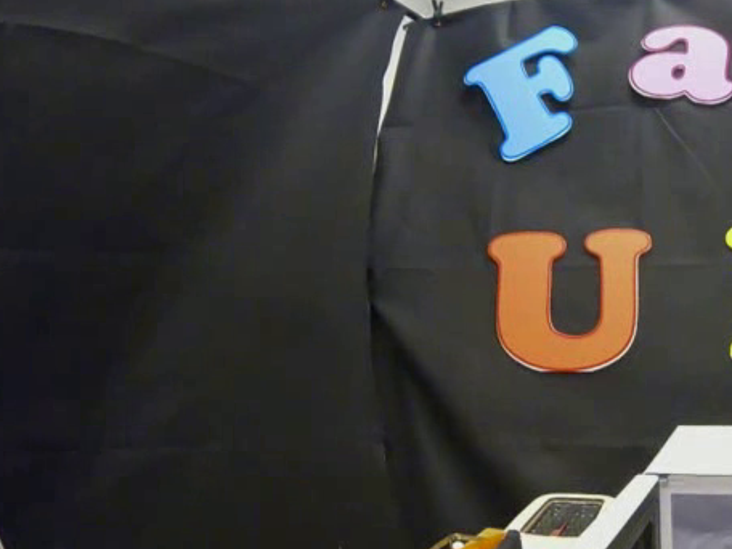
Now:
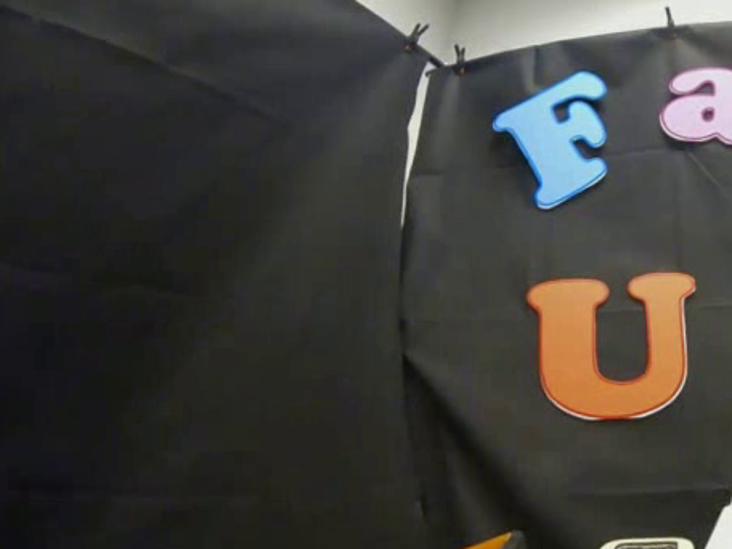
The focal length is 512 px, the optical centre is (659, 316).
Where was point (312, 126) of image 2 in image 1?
[284, 88]
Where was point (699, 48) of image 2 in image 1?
[676, 6]
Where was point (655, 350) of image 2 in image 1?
[607, 306]
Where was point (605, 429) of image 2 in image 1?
[557, 381]
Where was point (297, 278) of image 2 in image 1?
[269, 237]
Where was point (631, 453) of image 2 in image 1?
[581, 406]
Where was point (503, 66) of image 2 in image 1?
[478, 20]
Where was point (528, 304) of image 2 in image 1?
[489, 255]
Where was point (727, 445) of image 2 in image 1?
[674, 404]
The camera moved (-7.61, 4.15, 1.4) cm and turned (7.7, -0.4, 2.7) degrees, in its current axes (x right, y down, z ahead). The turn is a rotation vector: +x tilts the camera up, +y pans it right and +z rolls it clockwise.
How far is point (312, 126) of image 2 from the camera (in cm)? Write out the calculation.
Same point in image 1: (284, 88)
Lens distortion: too large to triangulate
Depth by eye ≈ 71.3 cm
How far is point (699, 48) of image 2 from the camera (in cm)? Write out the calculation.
Same point in image 1: (676, 6)
Lens distortion: too large to triangulate
Depth by eye ≈ 103.5 cm
